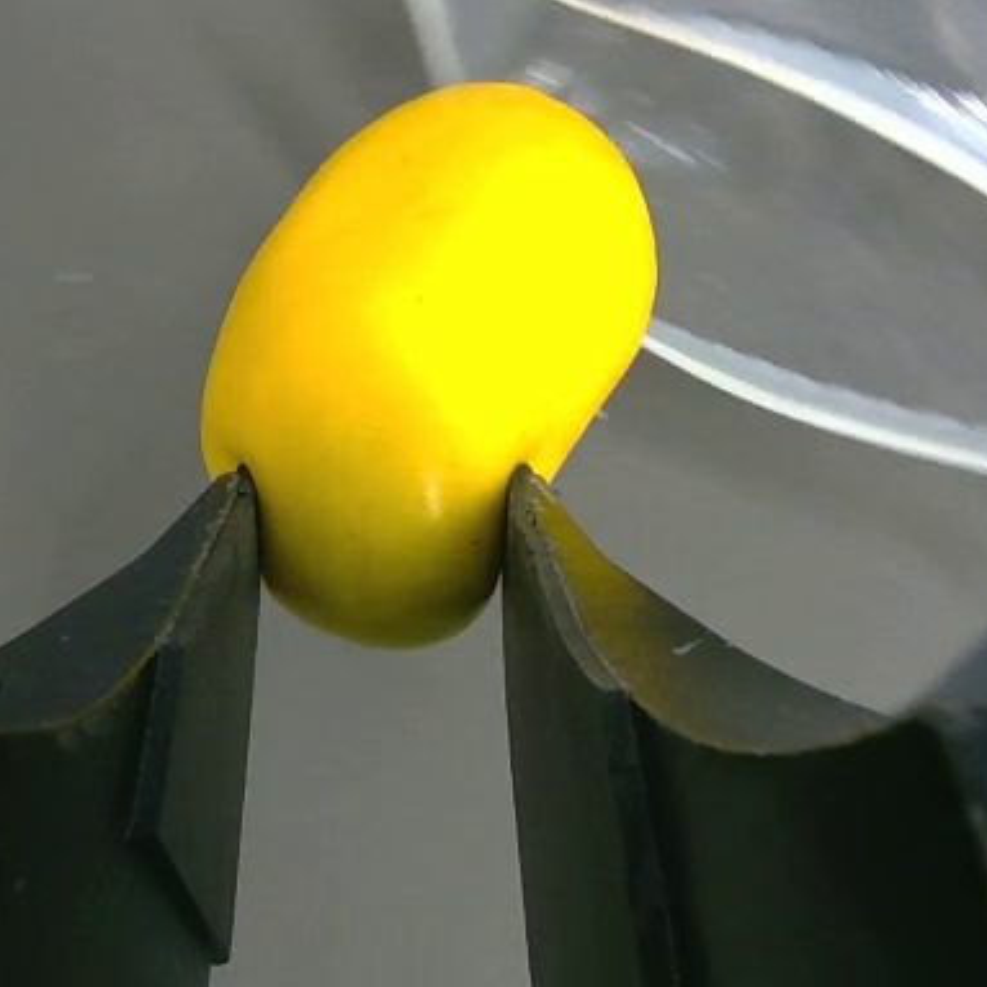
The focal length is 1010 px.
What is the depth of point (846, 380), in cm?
29.1
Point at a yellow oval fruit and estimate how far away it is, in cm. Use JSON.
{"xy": [439, 318], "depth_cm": 13.4}
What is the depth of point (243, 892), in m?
0.236
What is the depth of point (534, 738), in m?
0.103
